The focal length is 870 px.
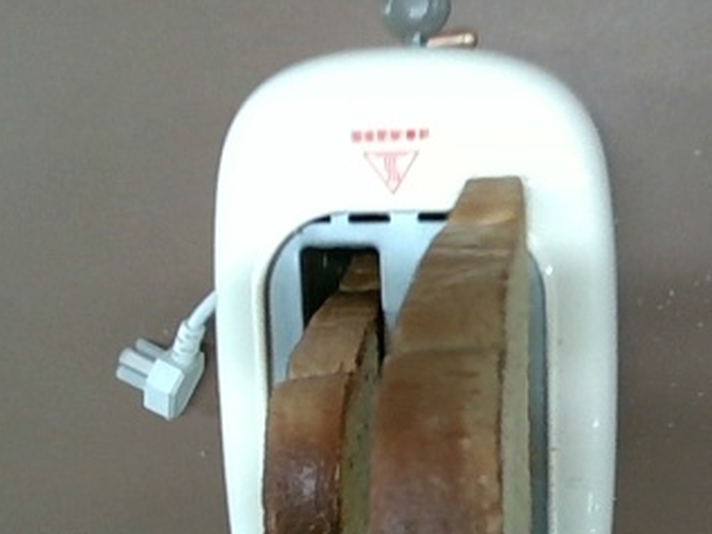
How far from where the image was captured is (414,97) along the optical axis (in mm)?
263

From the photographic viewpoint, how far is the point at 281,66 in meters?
0.438

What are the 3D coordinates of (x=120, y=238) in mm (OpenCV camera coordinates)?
(-118, -15, 471)

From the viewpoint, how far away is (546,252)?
262mm

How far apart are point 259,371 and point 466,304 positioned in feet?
0.462

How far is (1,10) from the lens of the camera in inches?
18.44

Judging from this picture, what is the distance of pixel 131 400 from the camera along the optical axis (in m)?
0.483

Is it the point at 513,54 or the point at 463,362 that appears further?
the point at 513,54

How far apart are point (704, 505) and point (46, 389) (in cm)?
35.0

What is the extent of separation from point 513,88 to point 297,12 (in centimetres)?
20.0

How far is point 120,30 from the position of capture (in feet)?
1.493

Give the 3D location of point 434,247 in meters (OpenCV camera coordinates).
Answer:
(0.017, -0.004, 0.183)

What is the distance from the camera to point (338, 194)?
27.3cm

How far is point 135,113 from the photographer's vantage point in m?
0.459

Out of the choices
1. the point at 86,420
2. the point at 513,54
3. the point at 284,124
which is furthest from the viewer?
the point at 86,420

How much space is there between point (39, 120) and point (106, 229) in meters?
0.065

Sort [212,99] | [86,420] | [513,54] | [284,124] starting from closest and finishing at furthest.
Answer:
1. [284,124]
2. [513,54]
3. [212,99]
4. [86,420]

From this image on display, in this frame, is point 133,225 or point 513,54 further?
point 133,225

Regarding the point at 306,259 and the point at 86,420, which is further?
the point at 86,420

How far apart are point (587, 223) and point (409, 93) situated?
6.7cm

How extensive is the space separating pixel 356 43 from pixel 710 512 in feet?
0.965

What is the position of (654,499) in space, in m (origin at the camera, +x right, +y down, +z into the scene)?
(0.151, 0.119, 0.426)

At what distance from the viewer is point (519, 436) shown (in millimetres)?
184
